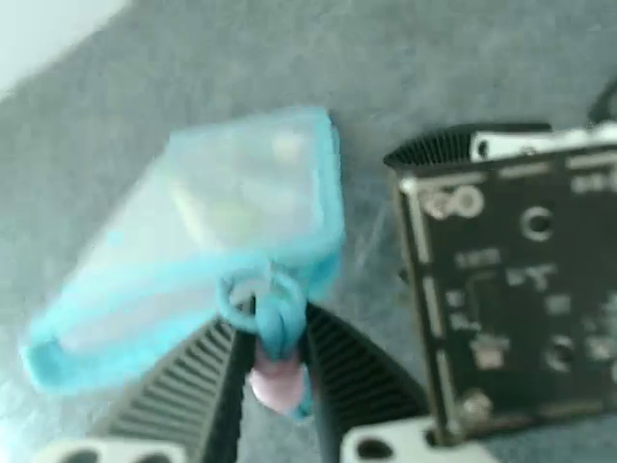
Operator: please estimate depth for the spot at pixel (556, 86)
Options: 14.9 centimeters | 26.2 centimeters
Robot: 26.2 centimeters
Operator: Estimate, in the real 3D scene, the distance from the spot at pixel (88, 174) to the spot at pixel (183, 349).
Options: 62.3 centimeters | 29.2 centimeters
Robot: 29.2 centimeters
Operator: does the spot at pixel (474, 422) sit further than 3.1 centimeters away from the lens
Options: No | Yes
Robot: Yes
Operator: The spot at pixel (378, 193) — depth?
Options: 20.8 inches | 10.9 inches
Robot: 10.9 inches
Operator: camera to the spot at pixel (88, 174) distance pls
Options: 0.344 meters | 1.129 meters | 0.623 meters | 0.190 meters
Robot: 0.344 meters
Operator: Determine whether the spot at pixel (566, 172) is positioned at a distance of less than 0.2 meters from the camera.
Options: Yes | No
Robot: Yes
